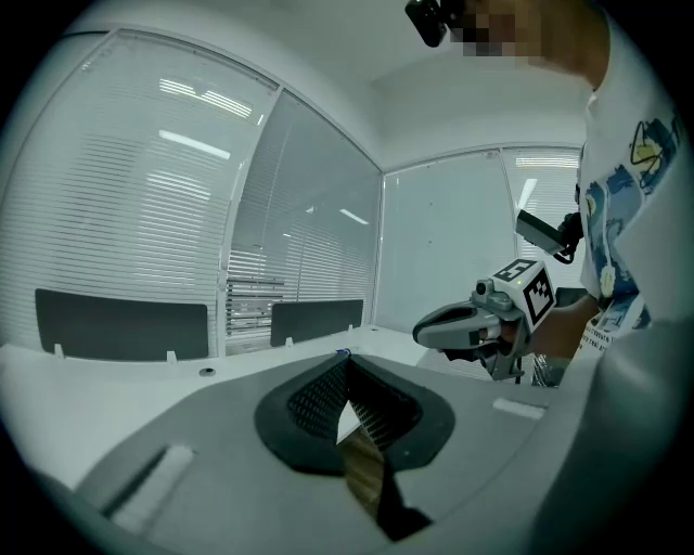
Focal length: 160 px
Prompt: Say which is nearer to the lens: the surface at (387, 300) or the surface at (339, 154). Use a full sentence.
Response: Checking the surface at (387, 300) against the surface at (339, 154), the one with less depth is the surface at (339, 154).

Prompt: How distant is the surface at (401, 308) from the surface at (387, 300)? Use a full sentence.
Response: The distance separating the surface at (387, 300) and the surface at (401, 308) is roughly 15.0 cm.

Prompt: So is the surface at (259, 356) further from the camera than 49 cm, would you say?
Response: yep

Prompt: How far does the camera sit from the surface at (394, 139)? Use a full sentence.
Response: Looking through the camera, the surface at (394, 139) is about 146.1 cm away.

Prompt: Find the difference in distance from the camera, the surface at (233, 346) versus the surface at (454, 333). Use a full sentence.
Response: How much farther the surface at (233, 346) is than the surface at (454, 333) from the camera: 47.2 cm.

Prompt: Find out if the surface at (401, 308) is farther than 300 cm from the camera
Response: nope

